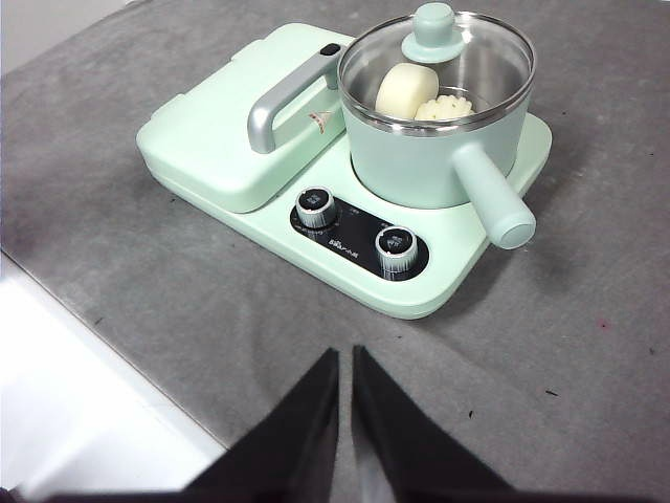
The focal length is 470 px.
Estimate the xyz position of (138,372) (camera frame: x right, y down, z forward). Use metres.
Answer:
(-0.179, 0.107, 0.414)

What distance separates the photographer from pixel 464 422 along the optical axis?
352 millimetres

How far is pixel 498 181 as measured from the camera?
1.095 ft

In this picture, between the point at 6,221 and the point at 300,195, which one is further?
the point at 6,221

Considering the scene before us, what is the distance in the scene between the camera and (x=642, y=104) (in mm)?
533

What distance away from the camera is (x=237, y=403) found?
1.258 feet

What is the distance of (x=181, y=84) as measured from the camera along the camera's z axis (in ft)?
2.262

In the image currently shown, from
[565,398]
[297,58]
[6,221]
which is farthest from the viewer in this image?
[6,221]

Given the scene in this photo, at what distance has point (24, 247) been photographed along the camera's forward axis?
1.722 ft

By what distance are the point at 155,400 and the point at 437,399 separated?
0.231 metres

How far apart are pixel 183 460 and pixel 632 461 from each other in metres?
0.321

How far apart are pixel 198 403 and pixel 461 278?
0.237 metres

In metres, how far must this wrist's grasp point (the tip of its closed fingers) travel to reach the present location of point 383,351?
0.278

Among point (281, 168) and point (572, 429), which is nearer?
point (572, 429)

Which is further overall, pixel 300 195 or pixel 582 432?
pixel 300 195

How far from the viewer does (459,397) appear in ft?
1.192

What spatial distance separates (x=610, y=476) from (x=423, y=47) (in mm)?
330

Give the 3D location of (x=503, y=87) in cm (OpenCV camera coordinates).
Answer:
(13.3, -13.6, 39.7)

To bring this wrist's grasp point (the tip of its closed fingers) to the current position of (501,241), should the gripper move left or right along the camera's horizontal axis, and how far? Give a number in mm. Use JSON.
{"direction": "right", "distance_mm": 106}

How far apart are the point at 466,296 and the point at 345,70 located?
0.718 feet

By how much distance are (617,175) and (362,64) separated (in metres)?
0.279

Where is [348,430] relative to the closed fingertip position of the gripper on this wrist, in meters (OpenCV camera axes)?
(0.003, 0.107, 0.236)

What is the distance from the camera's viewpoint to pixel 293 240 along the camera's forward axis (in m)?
0.409

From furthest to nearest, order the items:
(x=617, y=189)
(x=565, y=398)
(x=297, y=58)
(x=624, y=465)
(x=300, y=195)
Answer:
(x=297, y=58)
(x=617, y=189)
(x=300, y=195)
(x=565, y=398)
(x=624, y=465)

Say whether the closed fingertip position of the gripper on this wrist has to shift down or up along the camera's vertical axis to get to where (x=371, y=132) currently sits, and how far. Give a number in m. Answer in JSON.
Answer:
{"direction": "up", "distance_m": 0.121}

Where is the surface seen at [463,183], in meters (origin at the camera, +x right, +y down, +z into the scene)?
(0.090, -0.050, 0.355)

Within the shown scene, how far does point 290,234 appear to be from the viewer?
1.355ft
